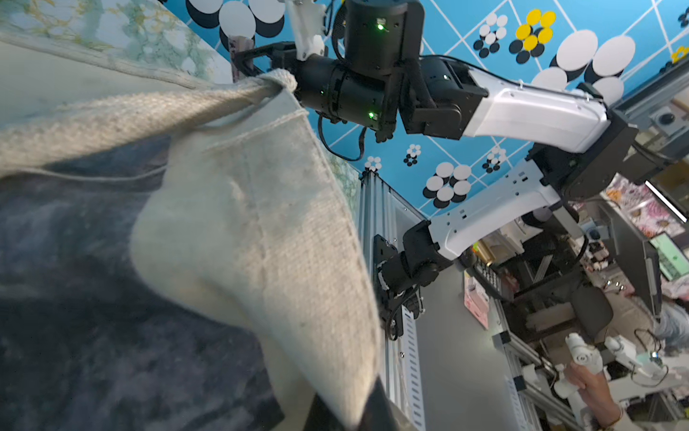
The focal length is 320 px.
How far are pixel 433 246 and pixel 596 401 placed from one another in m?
0.718

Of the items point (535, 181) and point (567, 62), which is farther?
point (567, 62)

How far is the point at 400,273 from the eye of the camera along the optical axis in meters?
0.605

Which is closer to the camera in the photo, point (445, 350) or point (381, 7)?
point (381, 7)

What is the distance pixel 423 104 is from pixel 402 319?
43.7 centimetres

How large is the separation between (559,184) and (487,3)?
392 millimetres

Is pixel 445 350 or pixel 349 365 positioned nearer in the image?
pixel 349 365

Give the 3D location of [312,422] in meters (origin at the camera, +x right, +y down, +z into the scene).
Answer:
(-0.007, 0.041, 0.071)

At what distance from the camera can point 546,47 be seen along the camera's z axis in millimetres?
643

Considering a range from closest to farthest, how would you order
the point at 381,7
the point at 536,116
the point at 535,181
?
the point at 381,7 → the point at 536,116 → the point at 535,181

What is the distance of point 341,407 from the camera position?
74mm

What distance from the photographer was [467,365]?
728 millimetres

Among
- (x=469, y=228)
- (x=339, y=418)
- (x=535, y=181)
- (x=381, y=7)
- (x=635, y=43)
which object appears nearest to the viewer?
(x=339, y=418)

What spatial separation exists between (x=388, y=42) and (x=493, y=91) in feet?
0.413

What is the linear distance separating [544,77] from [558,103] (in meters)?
0.420

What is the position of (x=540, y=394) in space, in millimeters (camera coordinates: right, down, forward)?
(504, 428, 859)

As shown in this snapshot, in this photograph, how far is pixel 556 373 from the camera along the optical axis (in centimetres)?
98.1

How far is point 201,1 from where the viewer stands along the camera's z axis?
62.5 cm

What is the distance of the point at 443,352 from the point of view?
688 millimetres

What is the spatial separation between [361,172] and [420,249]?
0.336 meters

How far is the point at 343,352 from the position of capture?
0.262 ft

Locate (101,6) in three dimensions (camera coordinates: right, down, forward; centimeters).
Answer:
(-39.5, -31.6, 49.0)

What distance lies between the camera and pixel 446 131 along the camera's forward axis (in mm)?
330
